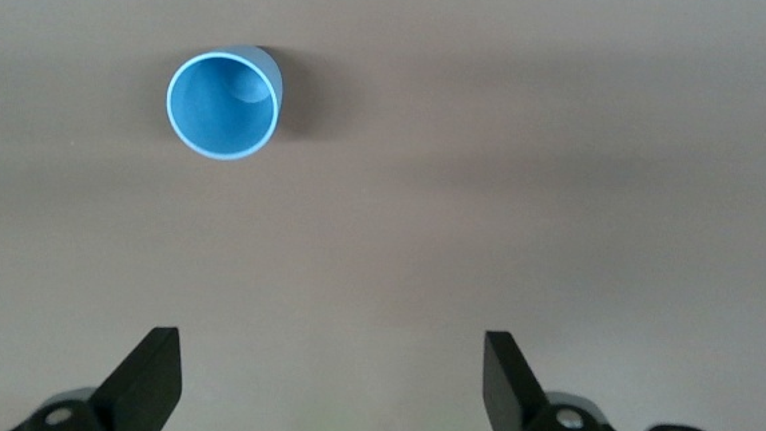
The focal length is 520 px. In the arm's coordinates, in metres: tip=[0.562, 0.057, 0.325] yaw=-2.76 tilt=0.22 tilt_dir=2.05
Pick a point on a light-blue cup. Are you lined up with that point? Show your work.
Light-blue cup: at (223, 98)
Going straight down, the gripper lands at: (346, 100)
Gap right in the image ≈ -0.109 m
Gap up in the image ≈ 0.007 m
Image right, in the arm's axes = (cos(yaw), sin(yaw)) = (cos(-2.76), sin(-2.76)) = (-0.928, -0.372)
Image up, in the arm's axes = (-sin(yaw), cos(yaw)) = (0.372, -0.928)
Move = gap right × image right + gap up × image up = -0.109 × (-0.928, -0.372) + 0.007 × (0.372, -0.928) = (0.104, 0.034) m
New position = tip + move = (0.562, 0.057) + (0.104, 0.034) = (0.666, 0.091) m
Distance to move = √(0.104² + 0.034²) = 0.109 m
Lined up (within 0.02 m)? 0.109 ≥ 0.02, so no
